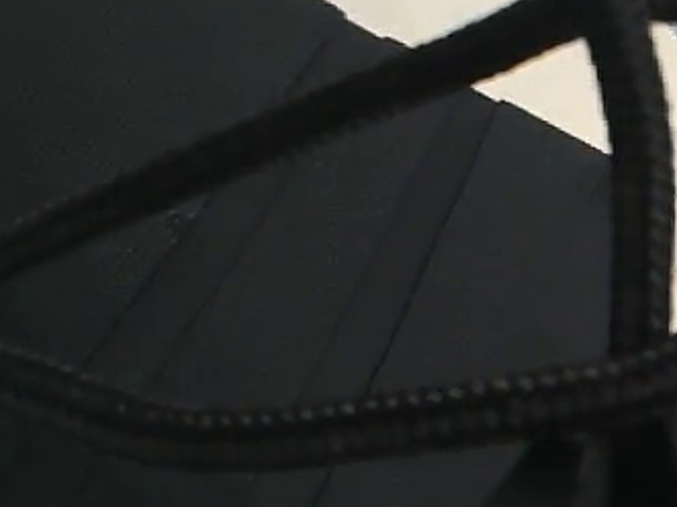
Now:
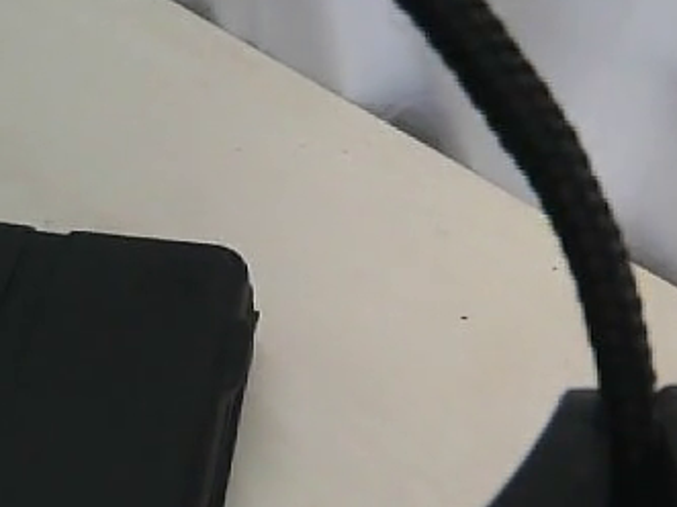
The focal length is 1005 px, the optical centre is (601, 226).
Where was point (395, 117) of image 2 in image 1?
out of view
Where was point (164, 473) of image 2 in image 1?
hidden
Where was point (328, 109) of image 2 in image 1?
out of view
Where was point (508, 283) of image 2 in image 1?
out of view
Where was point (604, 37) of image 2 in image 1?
out of view
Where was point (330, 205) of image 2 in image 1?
out of view
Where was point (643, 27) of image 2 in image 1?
out of view
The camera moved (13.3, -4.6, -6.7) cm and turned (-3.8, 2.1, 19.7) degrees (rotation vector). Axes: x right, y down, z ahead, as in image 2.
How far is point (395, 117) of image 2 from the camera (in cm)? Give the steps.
Match in image 1: out of view, so can't triangulate
Estimated depth ≈ 53.7 cm
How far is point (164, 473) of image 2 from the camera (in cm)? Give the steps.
Match in image 1: hidden, so can't triangulate
Estimated depth ≈ 31.4 cm
